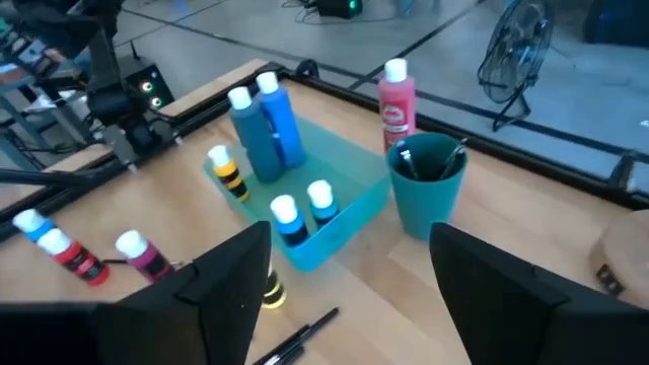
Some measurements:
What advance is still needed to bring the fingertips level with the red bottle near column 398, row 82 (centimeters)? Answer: 37.4 cm
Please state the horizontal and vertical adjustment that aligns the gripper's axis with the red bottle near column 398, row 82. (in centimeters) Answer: 9.1 cm right; 2.2 cm up
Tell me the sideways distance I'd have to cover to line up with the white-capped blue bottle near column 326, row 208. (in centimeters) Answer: 0.8 cm left
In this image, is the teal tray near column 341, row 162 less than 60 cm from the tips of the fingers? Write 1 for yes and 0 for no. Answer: 1
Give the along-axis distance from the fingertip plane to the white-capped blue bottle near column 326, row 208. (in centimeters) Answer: 26.7 cm
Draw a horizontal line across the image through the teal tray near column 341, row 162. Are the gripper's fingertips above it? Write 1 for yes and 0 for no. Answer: 0
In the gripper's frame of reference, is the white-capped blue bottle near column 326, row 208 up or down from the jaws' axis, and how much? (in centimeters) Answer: 11.7 cm down
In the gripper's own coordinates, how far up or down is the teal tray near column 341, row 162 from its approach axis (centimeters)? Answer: 11.0 cm down
